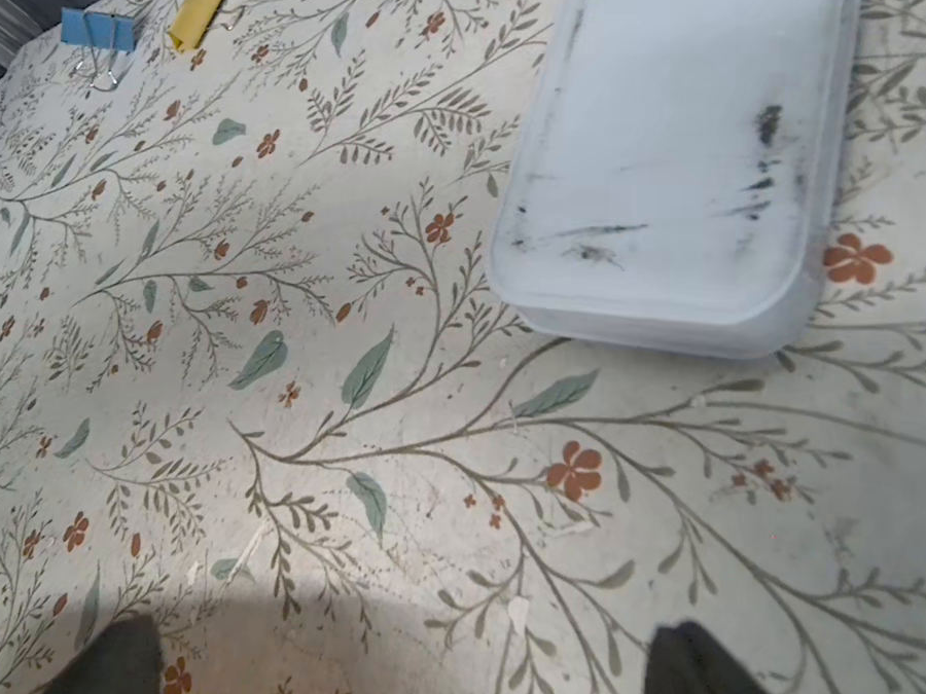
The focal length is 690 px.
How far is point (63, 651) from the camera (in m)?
0.293
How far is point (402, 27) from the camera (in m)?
0.350
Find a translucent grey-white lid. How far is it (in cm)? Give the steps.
Pixel: (692, 66)
Opposite edges: (563, 5), (855, 54)
Size in pixels = √((855 - 563)² + (54 - 5)²) = 296 px
Real size ≈ 9.0 cm
Distance = focal length × real size / size in pixels = 690 × 9.0 / 296 = 21.0 cm
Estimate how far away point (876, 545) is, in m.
0.152
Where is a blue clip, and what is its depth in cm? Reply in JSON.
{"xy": [96, 30], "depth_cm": 53.6}
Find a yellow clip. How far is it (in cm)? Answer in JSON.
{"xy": [196, 9], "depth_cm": 48.2}
